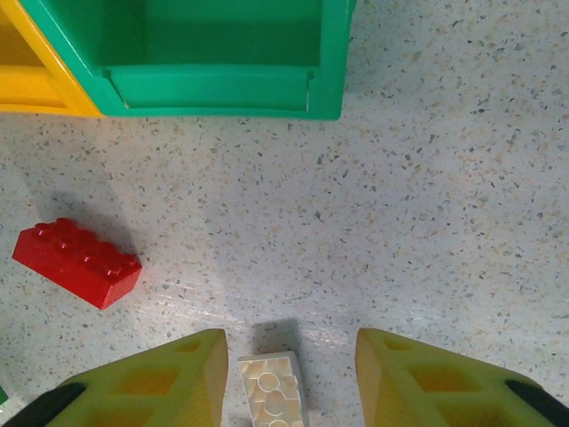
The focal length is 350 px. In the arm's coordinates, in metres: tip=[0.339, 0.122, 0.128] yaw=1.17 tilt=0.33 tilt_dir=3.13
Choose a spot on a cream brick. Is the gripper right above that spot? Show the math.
Cream brick: at (274, 391)
Going straight down, the gripper lands at: (315, 245)
Error right in the picture: about -0.024 m
Error up in the picture: about -0.087 m
Picture right, in the arm's axes = (cos(yaw), sin(yaw)) = (cos(1.17), sin(1.17)) = (0.390, 0.921)
Picture up, in the arm's axes = (-sin(yaw), cos(yaw)) = (-0.921, 0.390)
Move = error right * picture right + error up * picture up = -0.024 * (0.390, 0.921) + (-0.087) * (-0.921, 0.390) = (0.071, -0.056) m
New position = tip + move = (0.339, 0.122) + (0.071, -0.056) = (0.410, 0.066) m
Distance to move = sqrt(0.071^2 + (-0.056)^2) = 0.090 m
Lined up (within 0.02 m)? 0.090 >= 0.02, so no
